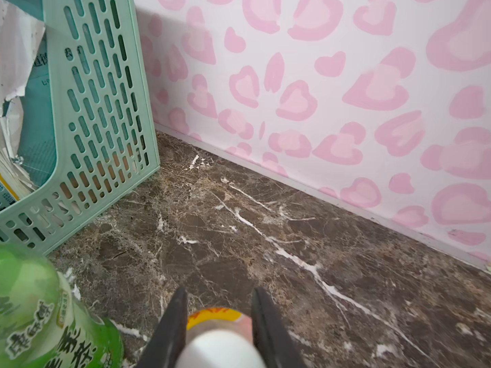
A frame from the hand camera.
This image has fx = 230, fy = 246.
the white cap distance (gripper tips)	2.8 cm
